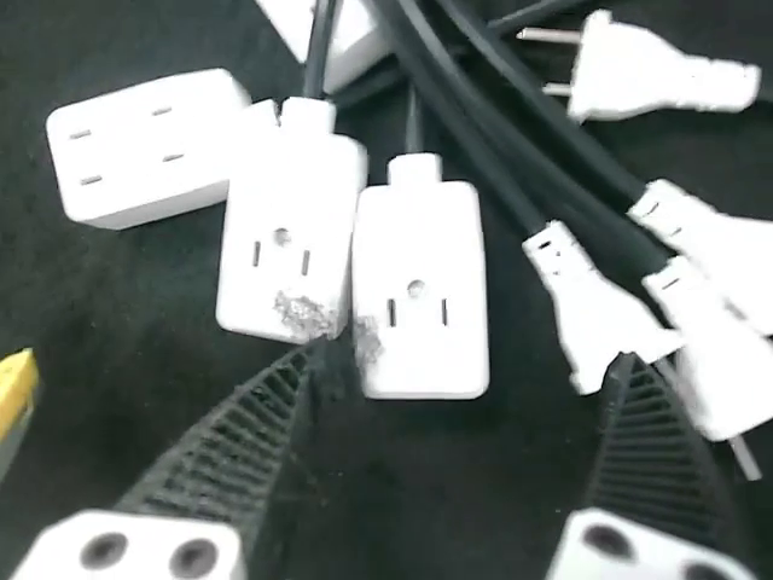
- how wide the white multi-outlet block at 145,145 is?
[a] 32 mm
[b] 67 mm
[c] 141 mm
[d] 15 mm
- a
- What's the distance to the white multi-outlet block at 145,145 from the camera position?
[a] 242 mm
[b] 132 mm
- b
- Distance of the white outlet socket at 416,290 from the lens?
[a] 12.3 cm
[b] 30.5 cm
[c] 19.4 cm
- a
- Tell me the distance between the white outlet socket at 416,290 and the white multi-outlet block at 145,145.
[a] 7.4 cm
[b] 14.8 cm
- a
